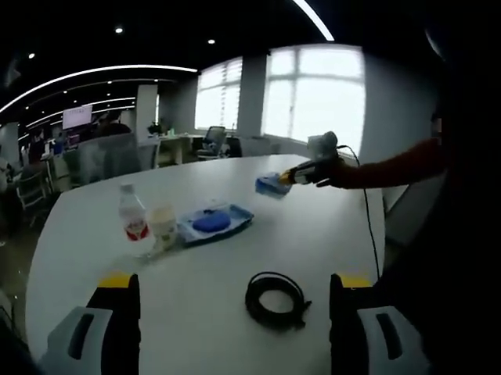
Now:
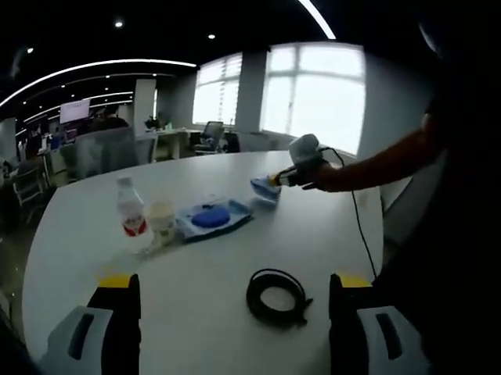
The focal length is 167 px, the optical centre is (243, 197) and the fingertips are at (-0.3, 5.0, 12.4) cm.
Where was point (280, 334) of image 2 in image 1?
[277, 336]
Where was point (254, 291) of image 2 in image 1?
[253, 293]
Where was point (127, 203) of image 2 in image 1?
[129, 209]
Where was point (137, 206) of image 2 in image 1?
[139, 212]
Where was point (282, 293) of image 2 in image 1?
[281, 296]
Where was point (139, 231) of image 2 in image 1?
[141, 236]
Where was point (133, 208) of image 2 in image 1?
[135, 214]
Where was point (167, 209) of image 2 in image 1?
[169, 214]
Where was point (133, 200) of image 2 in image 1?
[135, 206]
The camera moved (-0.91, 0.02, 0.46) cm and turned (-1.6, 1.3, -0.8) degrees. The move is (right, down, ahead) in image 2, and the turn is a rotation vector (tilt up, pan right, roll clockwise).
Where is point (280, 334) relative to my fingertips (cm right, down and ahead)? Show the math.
In image 1: (277, 336)
Lens distortion: too large to triangulate
Depth ~ 18.2 cm
Right of the camera ~ 5.6 cm
Down from the camera ~ 20.6 cm
From the fingertips = (right, down, depth) - fingertips = (5.6, 20.6, 18.2) - (-0.3, 5.0, 12.4) = (5.9, 15.6, 5.8) cm
Between the fingers? no
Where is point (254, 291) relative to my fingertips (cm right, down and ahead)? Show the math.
In image 1: (253, 293)
Lens distortion: too large to triangulate
Depth ~ 25.4 cm
Right of the camera ~ 1.9 cm
Down from the camera ~ 16.1 cm
From the fingertips = (right, down, depth) - fingertips = (1.9, 16.1, 25.4) - (-0.3, 5.0, 12.4) = (2.2, 11.1, 13.0) cm
Between the fingers? no
